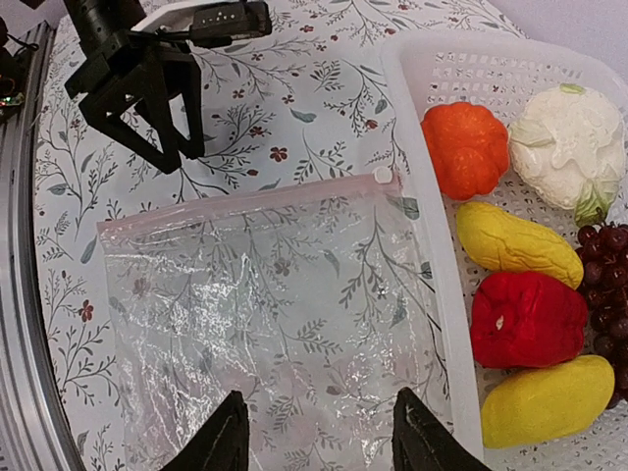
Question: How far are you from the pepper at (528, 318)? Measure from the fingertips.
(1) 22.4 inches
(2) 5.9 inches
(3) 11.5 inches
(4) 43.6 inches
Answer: (2) 5.9 inches

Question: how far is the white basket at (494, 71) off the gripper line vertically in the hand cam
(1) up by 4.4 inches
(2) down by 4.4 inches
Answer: (1) up by 4.4 inches

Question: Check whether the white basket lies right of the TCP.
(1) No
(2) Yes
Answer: (2) Yes

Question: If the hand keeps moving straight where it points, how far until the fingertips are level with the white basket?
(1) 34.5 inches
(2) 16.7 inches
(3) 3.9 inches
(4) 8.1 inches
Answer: (4) 8.1 inches

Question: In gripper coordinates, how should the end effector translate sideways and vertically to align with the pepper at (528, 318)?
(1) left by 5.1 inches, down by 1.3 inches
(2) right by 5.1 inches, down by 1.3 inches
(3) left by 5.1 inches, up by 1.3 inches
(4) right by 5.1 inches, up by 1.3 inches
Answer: (2) right by 5.1 inches, down by 1.3 inches

